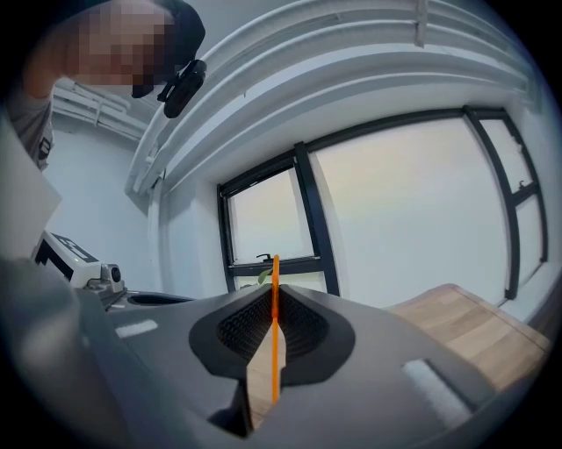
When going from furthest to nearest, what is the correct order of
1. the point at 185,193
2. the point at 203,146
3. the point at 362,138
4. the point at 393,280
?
the point at 185,193 > the point at 203,146 > the point at 362,138 > the point at 393,280

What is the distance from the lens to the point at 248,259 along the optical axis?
43.12 inches

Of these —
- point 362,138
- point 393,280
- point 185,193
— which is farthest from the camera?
point 185,193

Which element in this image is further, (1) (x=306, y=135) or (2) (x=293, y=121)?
(1) (x=306, y=135)

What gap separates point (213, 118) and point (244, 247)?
42.64 inches

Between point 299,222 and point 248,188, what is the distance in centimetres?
55.8

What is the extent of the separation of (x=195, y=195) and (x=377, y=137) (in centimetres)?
150.2

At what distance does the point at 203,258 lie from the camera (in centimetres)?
96.0

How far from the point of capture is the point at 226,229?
1.17 meters

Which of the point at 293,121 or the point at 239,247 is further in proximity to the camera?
the point at 239,247

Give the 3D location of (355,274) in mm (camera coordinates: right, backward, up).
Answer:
(468, -749, -325)

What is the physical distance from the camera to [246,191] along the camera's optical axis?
45.46 inches

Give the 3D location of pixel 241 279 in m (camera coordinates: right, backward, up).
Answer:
(-0.350, -1.083, -0.494)

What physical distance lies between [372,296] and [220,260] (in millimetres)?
1205

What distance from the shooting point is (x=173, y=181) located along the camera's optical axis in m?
1.29

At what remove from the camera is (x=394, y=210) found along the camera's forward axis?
26.27 inches

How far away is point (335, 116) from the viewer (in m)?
0.67

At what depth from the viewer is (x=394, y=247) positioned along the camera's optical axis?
65.3 cm

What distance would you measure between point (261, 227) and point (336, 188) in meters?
0.64

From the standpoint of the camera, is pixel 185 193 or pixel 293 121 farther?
pixel 185 193

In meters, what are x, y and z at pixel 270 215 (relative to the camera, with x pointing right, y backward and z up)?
(-0.080, -1.032, 0.059)

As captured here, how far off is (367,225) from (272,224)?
66.2 cm

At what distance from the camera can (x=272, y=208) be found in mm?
1030
